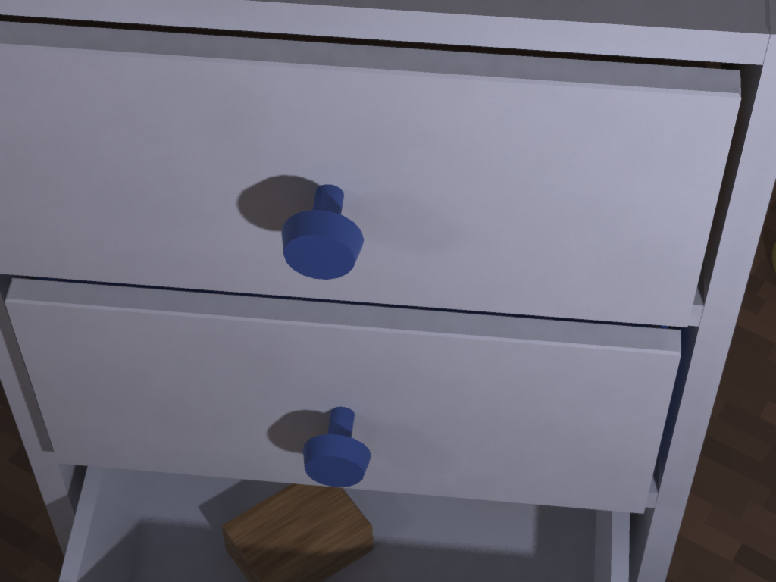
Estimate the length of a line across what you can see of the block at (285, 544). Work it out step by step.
True size ≈ 6.7 cm
Endpoints: (241, 571), (355, 503)
Size in pixels = √((355 − 241)² + (571 − 503)²) = 133 px
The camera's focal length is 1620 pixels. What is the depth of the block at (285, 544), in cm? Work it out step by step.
Depth = focal length × true size / size in pixels = 1620 × 6.7 / 133 = 81.6 cm
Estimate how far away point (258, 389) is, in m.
0.66
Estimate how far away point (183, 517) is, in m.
0.86
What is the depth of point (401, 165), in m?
0.54
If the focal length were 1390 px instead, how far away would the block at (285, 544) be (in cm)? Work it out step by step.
Depth = focal length × true size / size in pixels = 1390 × 6.7 / 133 = 70.0 cm
